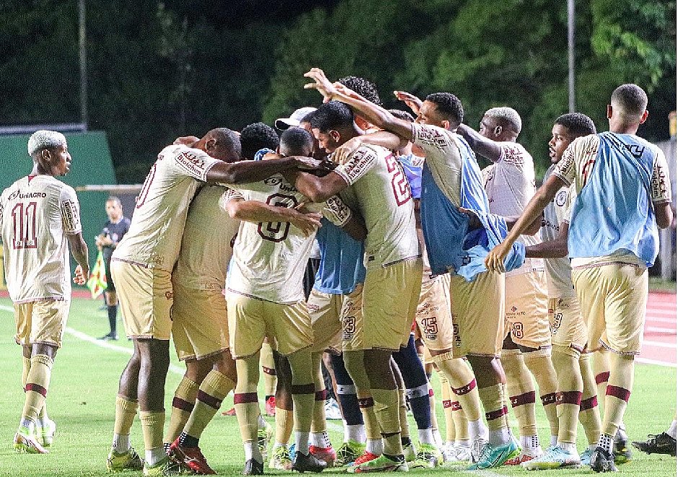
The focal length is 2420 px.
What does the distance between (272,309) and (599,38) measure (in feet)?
184

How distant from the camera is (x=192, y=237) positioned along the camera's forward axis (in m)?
16.2

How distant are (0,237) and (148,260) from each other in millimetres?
4231

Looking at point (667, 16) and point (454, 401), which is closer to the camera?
point (454, 401)

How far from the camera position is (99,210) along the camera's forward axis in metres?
60.1

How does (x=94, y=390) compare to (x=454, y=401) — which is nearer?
(x=454, y=401)

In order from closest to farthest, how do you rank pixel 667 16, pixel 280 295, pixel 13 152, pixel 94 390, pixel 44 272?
pixel 280 295
pixel 44 272
pixel 94 390
pixel 13 152
pixel 667 16

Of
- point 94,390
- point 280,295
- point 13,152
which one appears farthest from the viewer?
point 13,152

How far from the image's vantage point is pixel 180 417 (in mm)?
16328

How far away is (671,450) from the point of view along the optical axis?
16875 millimetres

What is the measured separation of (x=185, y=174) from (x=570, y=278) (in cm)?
360

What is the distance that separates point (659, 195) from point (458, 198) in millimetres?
1316

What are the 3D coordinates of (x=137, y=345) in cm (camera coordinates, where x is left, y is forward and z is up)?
(134, 1606, -71)

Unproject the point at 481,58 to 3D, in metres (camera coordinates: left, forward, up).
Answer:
(-4.54, 77.00, 5.75)

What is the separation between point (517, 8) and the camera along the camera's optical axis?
75.7m

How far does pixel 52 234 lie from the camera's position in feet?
61.2

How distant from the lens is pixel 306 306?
15.8 m

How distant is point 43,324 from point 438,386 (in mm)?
8415

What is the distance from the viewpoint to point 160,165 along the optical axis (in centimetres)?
1572

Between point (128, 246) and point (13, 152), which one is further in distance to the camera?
point (13, 152)

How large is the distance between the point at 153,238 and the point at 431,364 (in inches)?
215

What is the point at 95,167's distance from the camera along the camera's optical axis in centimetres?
6216

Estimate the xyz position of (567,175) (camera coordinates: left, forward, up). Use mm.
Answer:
(-1471, 15570, 404)
